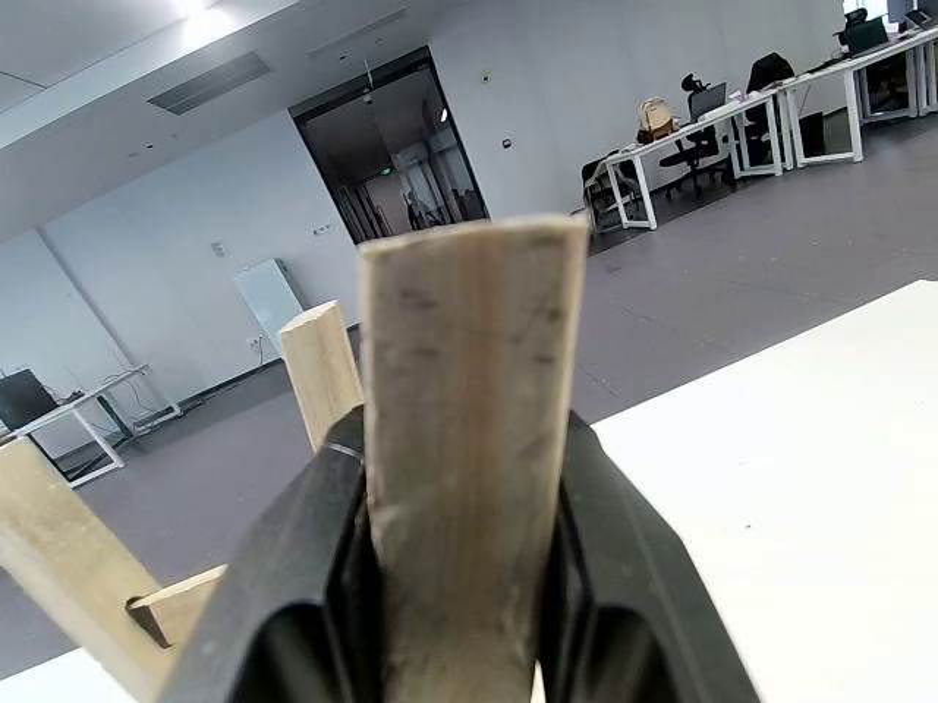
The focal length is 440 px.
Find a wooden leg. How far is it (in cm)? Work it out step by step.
Pixel: (471, 303)
Edge pixels: (368, 460), (560, 460)
Apparent size = 560 − 368 = 192 px
True size ≈ 2.5 cm
Depth = focal length × true size ÷ apparent size = 440 × 2.5 ÷ 192 = 5.7 cm
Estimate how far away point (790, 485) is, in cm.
29.1
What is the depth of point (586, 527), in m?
0.056
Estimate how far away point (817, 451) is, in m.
0.306
